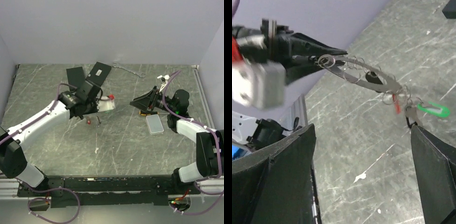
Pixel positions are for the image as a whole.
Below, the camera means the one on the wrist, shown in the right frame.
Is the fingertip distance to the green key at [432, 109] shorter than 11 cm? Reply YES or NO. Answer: NO.
